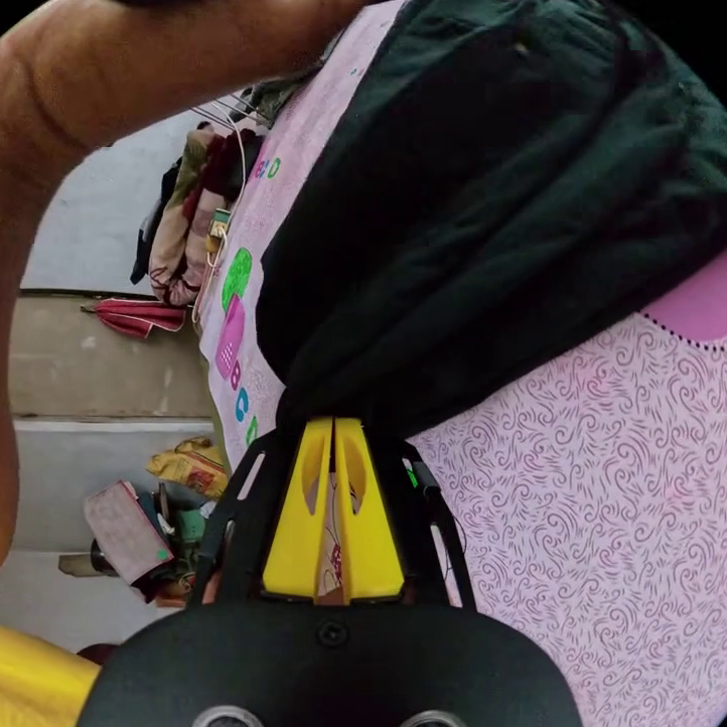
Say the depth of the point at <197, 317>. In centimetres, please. It's about 66.3 centimetres away.
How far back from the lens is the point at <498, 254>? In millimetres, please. Roughly 96 millimetres from the viewpoint.
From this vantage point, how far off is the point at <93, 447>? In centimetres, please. 115.7 centimetres from the camera.
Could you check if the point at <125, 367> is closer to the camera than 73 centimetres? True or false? False
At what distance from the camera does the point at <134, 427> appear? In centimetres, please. I'd say 131.5 centimetres.
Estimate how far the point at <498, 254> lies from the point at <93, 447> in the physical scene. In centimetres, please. That's roughly 205.5 centimetres.
